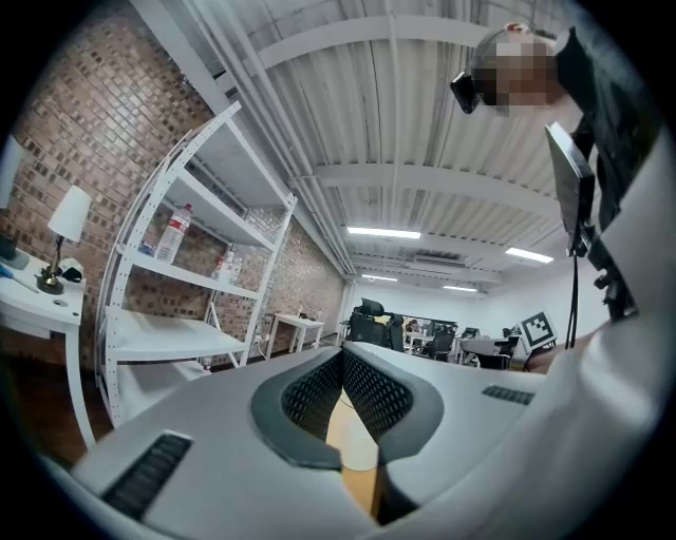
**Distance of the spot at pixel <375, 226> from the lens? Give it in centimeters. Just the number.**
319.9

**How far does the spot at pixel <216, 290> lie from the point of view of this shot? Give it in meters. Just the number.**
1.277

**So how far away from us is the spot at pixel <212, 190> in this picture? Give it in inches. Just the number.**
43.0

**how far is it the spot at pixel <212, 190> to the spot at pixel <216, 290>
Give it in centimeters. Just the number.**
91.7

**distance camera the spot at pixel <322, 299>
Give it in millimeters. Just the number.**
4023

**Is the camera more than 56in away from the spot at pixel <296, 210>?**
yep

